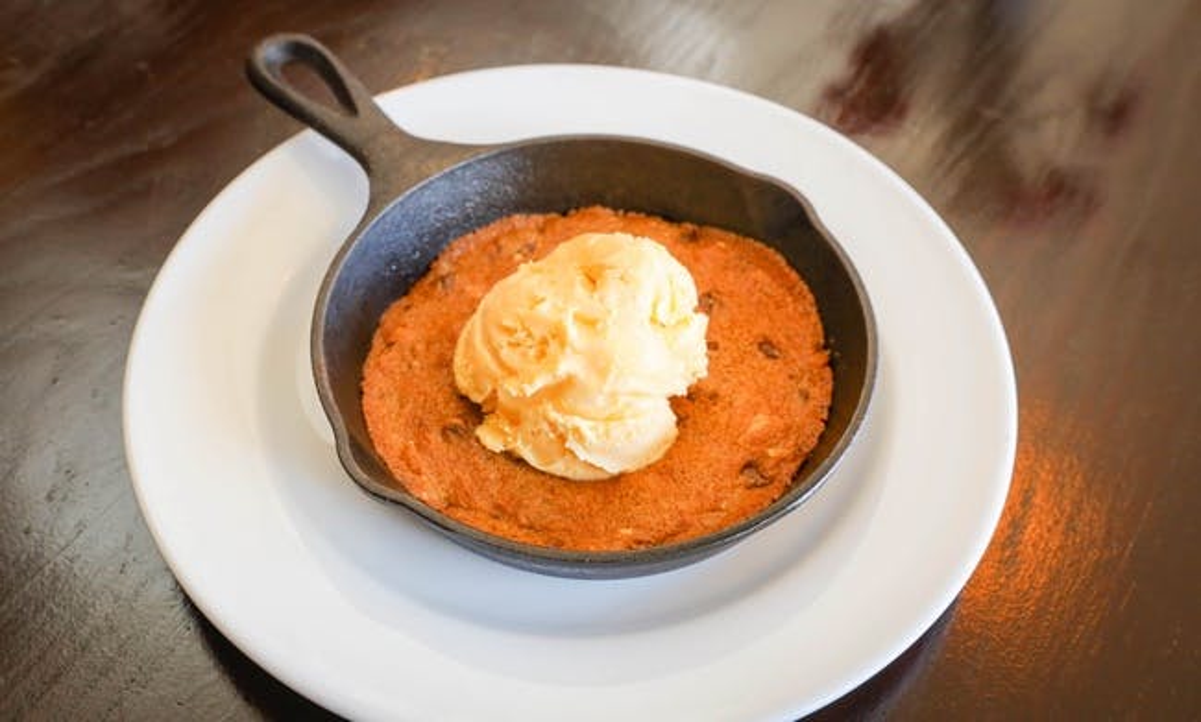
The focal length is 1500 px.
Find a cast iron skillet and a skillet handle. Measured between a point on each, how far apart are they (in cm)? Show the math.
Cast iron skillet: pixel (540, 185), depth ~ 46.6 cm
Skillet handle: pixel (320, 117), depth ~ 45.7 cm
Gap in the image plane ~ 6.9 cm
Depth gap = 46.6 - 45.7 = 0.9 cm
Total distance = sqrt(gap in the image plane**2 + depth gap**2) = sqrt(6.9**2 + 0.9**2) = 7.0 cm
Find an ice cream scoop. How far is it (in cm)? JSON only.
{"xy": [584, 357], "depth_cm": 41.0}
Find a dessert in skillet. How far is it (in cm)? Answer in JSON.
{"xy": [599, 381], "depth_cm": 40.9}
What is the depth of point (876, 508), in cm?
40.0
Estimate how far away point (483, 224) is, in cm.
46.6
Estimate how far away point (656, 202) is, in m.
0.467
